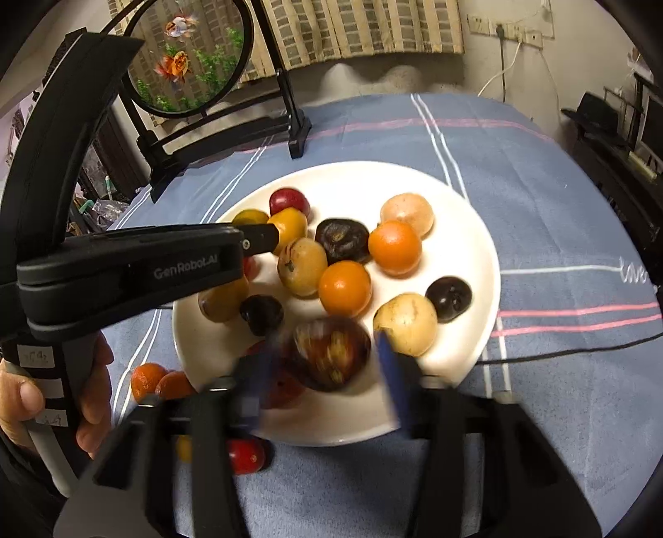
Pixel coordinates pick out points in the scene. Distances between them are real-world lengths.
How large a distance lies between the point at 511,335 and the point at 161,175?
0.654 metres

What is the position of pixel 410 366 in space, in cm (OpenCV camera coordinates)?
(3.0, 3.5, 8.6)

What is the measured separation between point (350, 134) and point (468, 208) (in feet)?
0.871

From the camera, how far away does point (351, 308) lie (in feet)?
0.522

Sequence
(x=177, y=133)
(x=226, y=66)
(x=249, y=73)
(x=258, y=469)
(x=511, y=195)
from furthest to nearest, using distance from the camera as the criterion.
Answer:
(x=249, y=73)
(x=177, y=133)
(x=226, y=66)
(x=511, y=195)
(x=258, y=469)

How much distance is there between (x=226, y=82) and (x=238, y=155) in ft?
0.502

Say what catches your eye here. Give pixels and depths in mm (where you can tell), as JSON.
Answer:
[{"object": "plate", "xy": [477, 231], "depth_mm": 163}, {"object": "blurred dark red fruit", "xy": [332, 356], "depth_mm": 105}, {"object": "black cable", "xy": [579, 351]}]

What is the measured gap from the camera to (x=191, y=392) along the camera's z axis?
0.440 feet

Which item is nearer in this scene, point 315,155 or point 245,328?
point 245,328

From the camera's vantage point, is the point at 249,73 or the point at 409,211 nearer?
the point at 409,211

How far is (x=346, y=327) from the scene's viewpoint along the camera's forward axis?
0.366 ft

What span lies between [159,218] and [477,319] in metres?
0.476

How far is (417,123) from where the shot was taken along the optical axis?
0.330 meters

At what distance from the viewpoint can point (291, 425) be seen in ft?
0.394

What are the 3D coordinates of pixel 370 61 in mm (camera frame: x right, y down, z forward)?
(160, -801, 718)

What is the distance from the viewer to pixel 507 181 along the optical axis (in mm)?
212

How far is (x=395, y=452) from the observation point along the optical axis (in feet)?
0.377

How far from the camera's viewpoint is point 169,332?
0.688 feet
